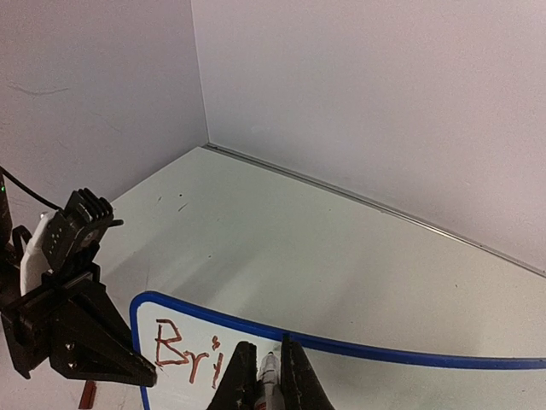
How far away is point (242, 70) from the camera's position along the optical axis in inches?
22.39

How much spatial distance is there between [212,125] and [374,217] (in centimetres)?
45.3

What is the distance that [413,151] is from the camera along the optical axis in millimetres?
448

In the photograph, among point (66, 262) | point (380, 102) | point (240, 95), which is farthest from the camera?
point (240, 95)

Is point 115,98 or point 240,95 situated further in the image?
point 240,95

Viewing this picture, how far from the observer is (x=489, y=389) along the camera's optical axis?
0.113 meters

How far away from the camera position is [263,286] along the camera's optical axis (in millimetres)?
400

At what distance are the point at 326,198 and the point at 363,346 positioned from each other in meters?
0.424

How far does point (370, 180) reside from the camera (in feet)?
1.747

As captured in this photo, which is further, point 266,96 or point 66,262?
point 266,96

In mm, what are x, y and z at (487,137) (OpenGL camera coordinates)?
(335, 103, -352)

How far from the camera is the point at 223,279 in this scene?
16.16 inches

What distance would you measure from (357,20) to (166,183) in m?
0.482

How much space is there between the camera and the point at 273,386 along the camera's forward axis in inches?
2.91

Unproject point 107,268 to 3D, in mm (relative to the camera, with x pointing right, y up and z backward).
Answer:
(-261, -102, -427)

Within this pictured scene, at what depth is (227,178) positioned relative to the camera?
0.604 m

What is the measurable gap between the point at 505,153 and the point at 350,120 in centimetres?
27.3

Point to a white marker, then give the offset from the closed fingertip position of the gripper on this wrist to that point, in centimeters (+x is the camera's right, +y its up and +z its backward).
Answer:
(270, 377), offset (-0.1, 0.0, 1.6)
